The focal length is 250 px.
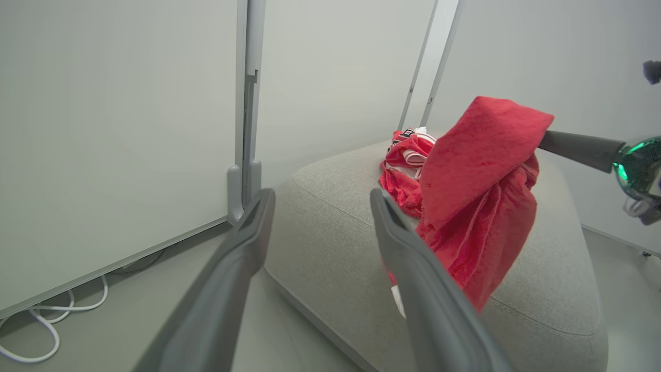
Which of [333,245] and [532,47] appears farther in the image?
[532,47]

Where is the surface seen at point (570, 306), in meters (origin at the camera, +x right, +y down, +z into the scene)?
(0.291, 0.155, 0.290)

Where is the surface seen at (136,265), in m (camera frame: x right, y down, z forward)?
(-0.518, 0.235, 0.658)

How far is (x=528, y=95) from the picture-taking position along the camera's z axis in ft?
3.66

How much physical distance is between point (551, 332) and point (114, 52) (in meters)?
0.76

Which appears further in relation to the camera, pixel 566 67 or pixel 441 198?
pixel 566 67

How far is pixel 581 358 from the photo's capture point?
260mm

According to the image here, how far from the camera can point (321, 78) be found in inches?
34.46

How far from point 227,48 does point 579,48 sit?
1323 mm

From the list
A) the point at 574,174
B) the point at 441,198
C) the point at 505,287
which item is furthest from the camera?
the point at 574,174

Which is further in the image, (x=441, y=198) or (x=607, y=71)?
(x=607, y=71)

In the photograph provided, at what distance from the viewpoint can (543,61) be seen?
1047mm

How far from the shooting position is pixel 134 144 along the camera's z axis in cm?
50.7

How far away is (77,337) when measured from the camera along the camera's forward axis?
0.48 meters

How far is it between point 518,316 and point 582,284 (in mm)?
118

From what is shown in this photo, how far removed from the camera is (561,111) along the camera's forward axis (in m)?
1.06

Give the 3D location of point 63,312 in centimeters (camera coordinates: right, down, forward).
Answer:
(-57.9, 29.3, 51.1)

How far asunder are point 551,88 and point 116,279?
1.69 m

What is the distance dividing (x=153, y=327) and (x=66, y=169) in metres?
0.36

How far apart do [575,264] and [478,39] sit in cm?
118.5

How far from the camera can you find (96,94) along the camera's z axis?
0.43m

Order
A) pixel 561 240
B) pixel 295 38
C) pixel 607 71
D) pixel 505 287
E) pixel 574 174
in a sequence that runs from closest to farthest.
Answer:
pixel 505 287
pixel 561 240
pixel 295 38
pixel 607 71
pixel 574 174

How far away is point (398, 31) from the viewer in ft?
3.73
